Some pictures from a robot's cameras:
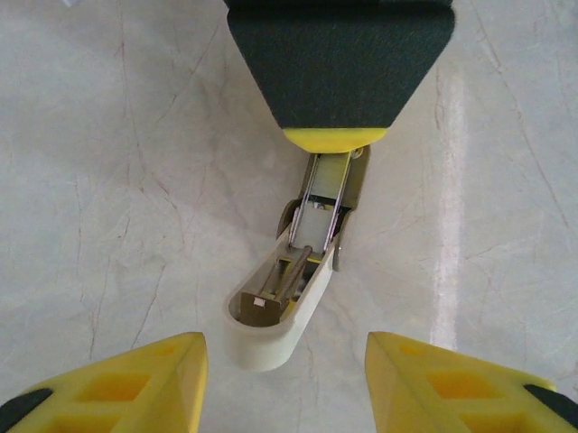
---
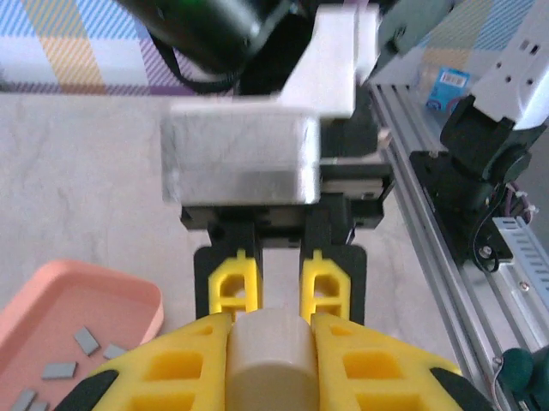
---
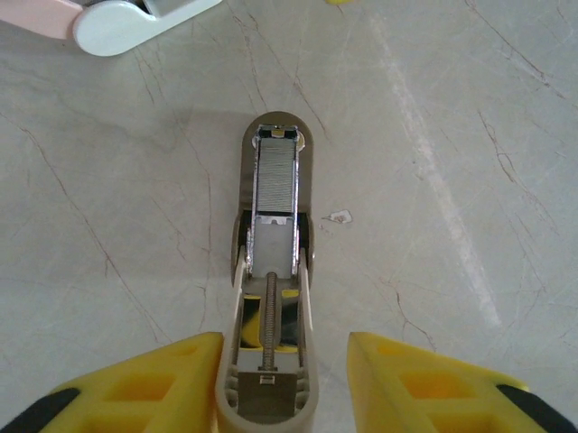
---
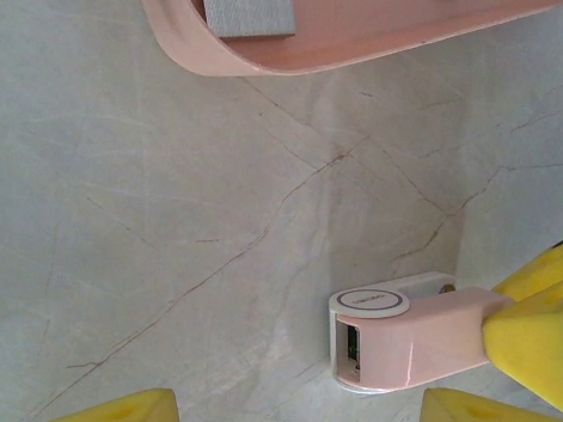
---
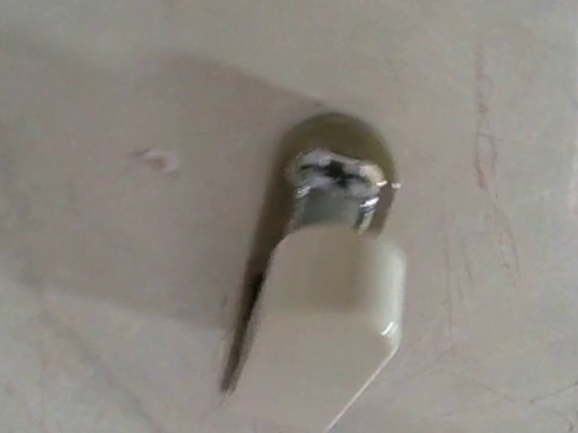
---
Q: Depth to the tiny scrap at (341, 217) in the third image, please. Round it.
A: Approximately 6 inches.
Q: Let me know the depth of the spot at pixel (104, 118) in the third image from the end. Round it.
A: Its depth is about 6 inches.
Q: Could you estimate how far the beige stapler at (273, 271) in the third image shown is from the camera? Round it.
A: It's about 5 inches away.
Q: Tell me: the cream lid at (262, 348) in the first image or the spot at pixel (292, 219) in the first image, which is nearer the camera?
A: Closer: the cream lid at (262, 348) in the first image
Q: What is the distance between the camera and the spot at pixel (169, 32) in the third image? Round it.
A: 6 inches.
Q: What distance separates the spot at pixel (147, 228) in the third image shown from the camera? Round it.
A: That's 5 inches.
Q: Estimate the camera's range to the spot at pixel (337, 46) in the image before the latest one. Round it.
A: Estimated at 6 inches.
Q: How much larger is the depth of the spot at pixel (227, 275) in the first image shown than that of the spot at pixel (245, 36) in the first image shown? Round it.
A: 3 inches, approximately.
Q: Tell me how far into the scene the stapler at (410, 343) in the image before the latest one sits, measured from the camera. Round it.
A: Depth: 5 inches.
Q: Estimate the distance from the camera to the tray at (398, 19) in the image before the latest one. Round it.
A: That's 6 inches.
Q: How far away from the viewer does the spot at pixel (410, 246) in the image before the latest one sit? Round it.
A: The depth is 7 inches.
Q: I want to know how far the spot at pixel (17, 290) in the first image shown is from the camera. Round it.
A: Around 7 inches.
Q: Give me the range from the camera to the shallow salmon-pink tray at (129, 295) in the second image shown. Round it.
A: About 14 inches.
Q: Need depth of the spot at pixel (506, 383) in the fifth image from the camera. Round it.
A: It's 7 inches away.
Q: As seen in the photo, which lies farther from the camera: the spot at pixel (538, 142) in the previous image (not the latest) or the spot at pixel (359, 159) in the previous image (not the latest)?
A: Probably the spot at pixel (538, 142) in the previous image (not the latest).
